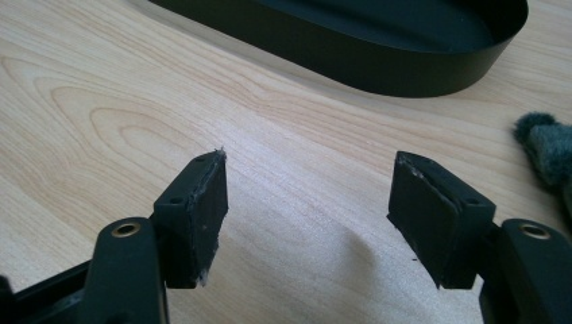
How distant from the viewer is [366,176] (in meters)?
0.135

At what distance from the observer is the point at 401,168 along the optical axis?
9.2 centimetres

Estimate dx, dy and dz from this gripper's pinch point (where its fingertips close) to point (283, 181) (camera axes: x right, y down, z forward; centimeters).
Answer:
(-1.0, 0.2, 1.9)

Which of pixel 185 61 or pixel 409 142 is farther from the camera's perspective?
pixel 185 61

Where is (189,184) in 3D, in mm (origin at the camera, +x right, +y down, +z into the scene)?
(-24, 6, 74)

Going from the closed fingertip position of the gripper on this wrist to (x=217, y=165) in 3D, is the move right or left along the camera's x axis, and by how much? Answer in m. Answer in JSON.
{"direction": "left", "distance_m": 0.029}

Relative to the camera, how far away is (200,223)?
72mm

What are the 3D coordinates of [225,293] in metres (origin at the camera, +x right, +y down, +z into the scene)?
(-0.021, 0.047, 0.104)

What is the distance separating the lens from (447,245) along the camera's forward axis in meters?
0.071

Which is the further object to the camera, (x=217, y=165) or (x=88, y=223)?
(x=88, y=223)

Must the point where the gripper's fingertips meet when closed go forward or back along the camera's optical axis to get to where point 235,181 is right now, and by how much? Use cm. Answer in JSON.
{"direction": "forward", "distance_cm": 1.8}

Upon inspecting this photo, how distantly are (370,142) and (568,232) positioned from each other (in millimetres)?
91

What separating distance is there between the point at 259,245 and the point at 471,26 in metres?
0.218

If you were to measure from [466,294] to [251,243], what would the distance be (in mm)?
81

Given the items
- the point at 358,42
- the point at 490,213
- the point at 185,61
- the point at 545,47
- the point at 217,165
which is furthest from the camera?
the point at 545,47

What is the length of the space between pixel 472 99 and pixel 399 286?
0.123m

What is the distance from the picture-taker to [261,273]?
0.108 metres

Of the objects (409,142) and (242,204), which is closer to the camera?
(242,204)

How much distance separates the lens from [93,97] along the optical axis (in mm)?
155

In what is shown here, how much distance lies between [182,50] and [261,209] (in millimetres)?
119

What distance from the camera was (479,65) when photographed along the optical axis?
0.517 ft

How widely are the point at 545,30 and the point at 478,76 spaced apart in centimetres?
10.6

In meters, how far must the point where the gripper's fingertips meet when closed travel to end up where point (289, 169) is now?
0.024

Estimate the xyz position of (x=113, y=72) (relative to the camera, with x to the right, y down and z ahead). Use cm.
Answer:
(-9.8, -5.1, 16.7)

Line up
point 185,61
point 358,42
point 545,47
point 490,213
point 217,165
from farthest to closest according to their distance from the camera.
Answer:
point 545,47 → point 185,61 → point 358,42 → point 217,165 → point 490,213

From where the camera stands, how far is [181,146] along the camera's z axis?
14.0 centimetres

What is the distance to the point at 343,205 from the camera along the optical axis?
4.96 inches
